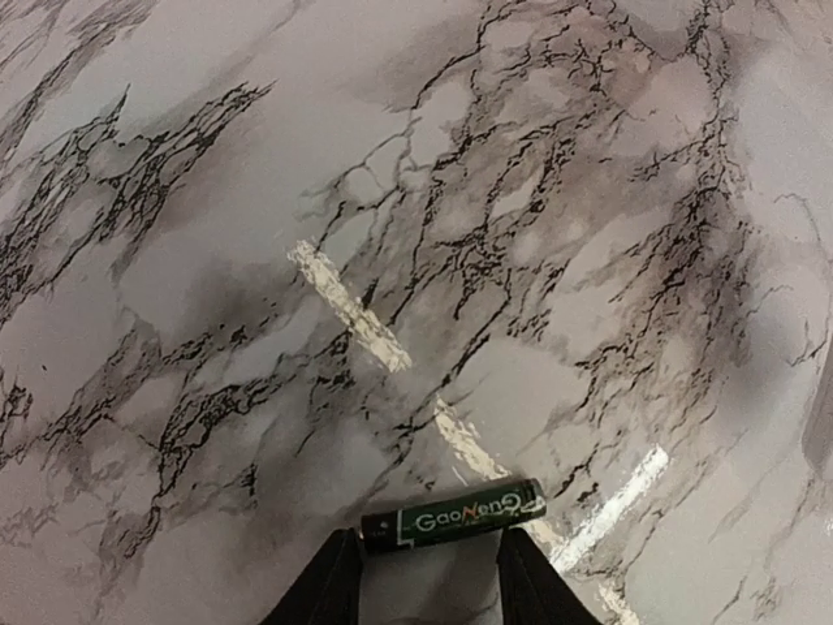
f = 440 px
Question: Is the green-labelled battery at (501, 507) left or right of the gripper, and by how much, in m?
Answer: 0.017 metres right

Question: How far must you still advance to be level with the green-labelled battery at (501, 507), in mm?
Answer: 6 millimetres

